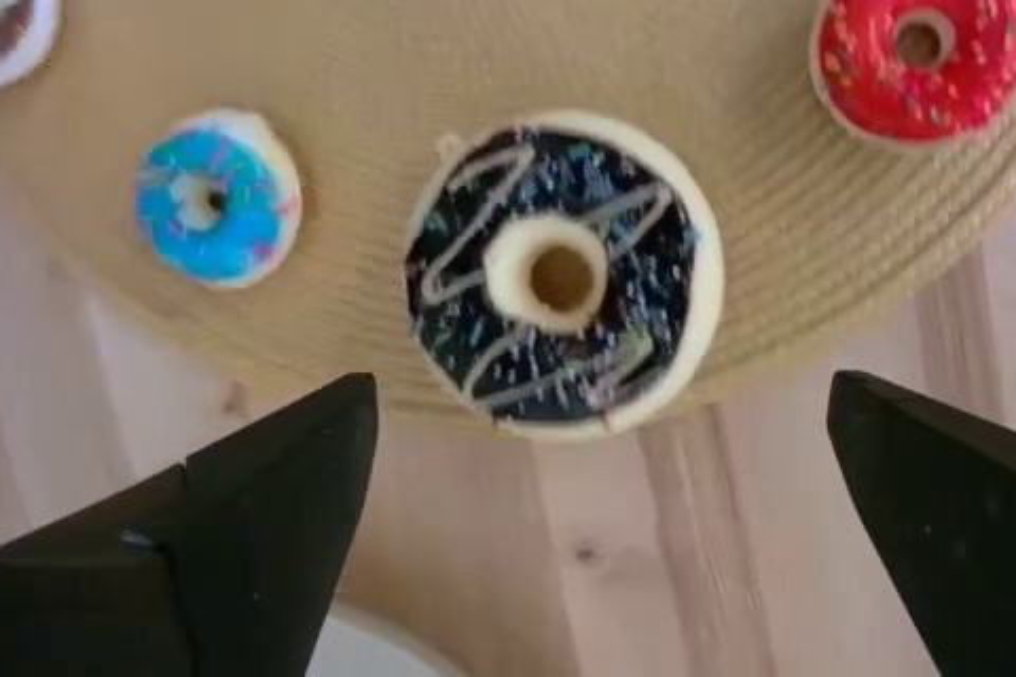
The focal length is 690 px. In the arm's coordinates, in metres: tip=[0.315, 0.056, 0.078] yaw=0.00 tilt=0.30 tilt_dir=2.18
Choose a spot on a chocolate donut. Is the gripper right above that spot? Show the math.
Chocolate donut: at (559, 276)
Spot straight below the gripper: (642, 346)
Offset right in the image ≈ -0.021 m
Offset up in the image ≈ 0.015 m
Image right, in the arm's axes = (cos(yaw), sin(yaw)) = (cos(0.00), sin(0.00)) = (1.000, 0.000)
Image up, in the arm's axes = (-sin(yaw), cos(yaw)) = (0.000, 1.000)
Move = offset right × image right + offset up × image up = -0.021 × (1.000, 0.000) + 0.015 × (0.000, 1.000) = (-0.021, 0.015) m
New position = tip + move = (0.315, 0.056) + (-0.021, 0.015) = (0.294, 0.071) m
Length of the move = √((-0.021)² + 0.015²) = 0.026 m
Lined up (within 0.02 m)? 0.026 ≥ 0.02, so no
